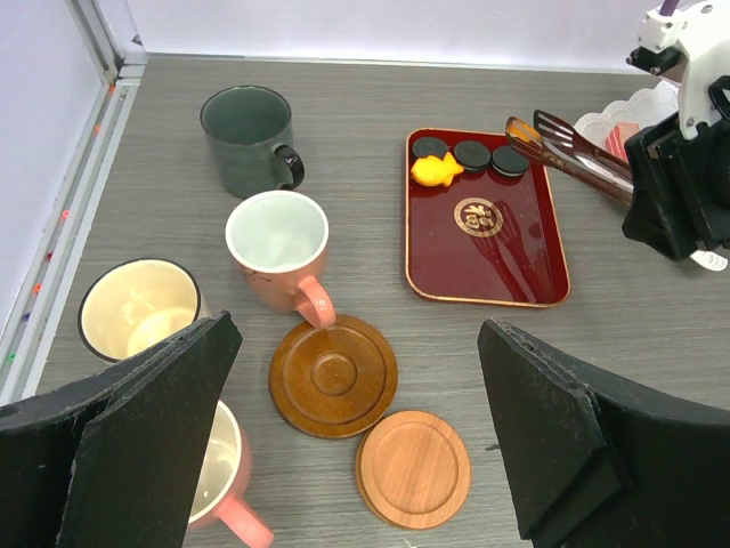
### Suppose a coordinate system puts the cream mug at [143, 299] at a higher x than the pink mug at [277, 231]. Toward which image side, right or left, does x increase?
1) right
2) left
2

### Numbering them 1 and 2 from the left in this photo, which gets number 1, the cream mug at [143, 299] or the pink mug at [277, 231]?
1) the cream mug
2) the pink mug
1

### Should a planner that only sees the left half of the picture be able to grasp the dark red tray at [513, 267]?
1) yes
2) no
2

